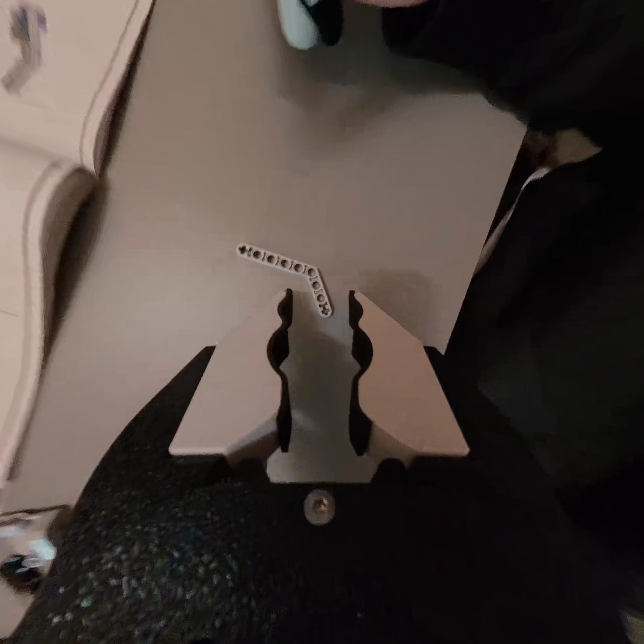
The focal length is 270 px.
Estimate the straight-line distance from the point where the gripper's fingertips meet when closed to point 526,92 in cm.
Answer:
16.7

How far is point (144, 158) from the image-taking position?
0.487 ft

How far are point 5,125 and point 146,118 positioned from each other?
0.06 meters

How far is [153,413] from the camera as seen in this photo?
0.234 feet

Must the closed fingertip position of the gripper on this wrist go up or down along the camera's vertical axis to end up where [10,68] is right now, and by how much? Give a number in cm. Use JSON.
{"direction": "up", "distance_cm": 11.0}

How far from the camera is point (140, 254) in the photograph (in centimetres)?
15.2

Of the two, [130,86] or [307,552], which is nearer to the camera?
[307,552]

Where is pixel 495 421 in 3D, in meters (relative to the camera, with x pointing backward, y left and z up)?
(-0.070, -0.045, -0.026)

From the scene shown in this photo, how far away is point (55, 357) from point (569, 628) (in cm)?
21.5

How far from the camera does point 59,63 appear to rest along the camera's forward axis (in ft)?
0.45

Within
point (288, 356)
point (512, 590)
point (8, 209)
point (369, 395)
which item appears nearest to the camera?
point (512, 590)

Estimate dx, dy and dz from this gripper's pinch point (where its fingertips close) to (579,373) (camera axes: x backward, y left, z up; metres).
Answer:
(-0.002, -0.148, -0.044)

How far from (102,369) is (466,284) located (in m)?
0.23

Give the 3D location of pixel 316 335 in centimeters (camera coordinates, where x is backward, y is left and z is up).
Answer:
(-16.8, 0.4, -0.9)

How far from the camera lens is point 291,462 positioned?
0.558 feet

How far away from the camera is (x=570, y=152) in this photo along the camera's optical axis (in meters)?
0.24

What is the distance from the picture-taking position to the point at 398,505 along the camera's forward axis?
0.05 meters

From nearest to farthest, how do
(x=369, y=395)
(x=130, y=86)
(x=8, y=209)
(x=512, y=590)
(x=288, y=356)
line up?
1. (x=512, y=590)
2. (x=369, y=395)
3. (x=288, y=356)
4. (x=8, y=209)
5. (x=130, y=86)

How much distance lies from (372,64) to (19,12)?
182mm

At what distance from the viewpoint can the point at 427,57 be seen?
0.14m

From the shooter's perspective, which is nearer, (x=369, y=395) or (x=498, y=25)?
(x=369, y=395)

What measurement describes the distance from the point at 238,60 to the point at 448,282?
0.18 m

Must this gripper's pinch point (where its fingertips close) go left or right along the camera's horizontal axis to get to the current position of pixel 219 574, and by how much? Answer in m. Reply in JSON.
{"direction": "left", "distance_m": 0.016}

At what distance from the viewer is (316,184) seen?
0.530 ft

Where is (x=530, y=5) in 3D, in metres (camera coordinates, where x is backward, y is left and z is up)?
(-0.121, -0.093, 0.141)

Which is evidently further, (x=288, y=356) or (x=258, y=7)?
(x=258, y=7)

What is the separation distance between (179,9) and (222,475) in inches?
8.92
